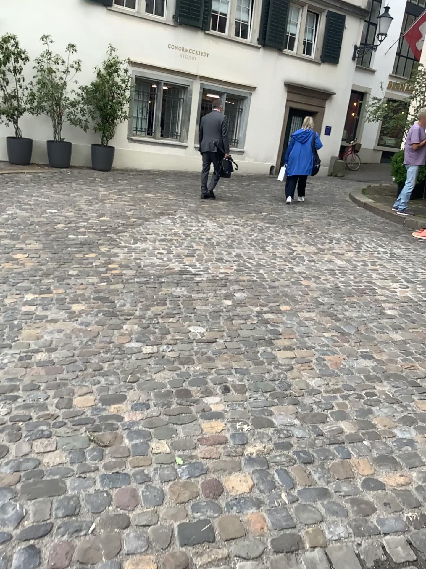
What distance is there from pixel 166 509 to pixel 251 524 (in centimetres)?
30

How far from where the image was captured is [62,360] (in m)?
2.64

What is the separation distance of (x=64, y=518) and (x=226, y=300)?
90.3 inches

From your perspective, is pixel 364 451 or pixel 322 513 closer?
pixel 322 513

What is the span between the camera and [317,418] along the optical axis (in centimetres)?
229

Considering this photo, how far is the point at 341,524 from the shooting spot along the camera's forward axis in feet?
5.55

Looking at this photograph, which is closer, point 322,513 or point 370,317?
point 322,513

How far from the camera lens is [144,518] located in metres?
1.64

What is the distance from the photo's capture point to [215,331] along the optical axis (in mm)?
3160

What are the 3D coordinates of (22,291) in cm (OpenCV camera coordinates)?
(-143, 10, 357)

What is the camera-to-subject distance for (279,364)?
2789mm

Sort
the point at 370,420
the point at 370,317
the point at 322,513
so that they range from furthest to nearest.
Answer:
the point at 370,317, the point at 370,420, the point at 322,513

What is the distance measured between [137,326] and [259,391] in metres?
1.02

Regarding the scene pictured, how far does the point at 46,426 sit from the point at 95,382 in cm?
41

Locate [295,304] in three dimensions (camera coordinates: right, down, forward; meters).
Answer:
(0.66, 0.21, 3.76)

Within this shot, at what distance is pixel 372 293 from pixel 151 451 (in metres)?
2.83

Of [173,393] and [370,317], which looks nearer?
[173,393]

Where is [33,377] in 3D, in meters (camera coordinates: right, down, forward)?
(-0.92, 0.51, 2.44)

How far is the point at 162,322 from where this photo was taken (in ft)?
10.6

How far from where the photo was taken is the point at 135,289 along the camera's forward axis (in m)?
3.80

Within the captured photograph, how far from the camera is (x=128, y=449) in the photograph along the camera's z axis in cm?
197

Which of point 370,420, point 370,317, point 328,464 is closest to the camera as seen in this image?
point 328,464

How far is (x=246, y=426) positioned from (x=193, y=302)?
1557mm
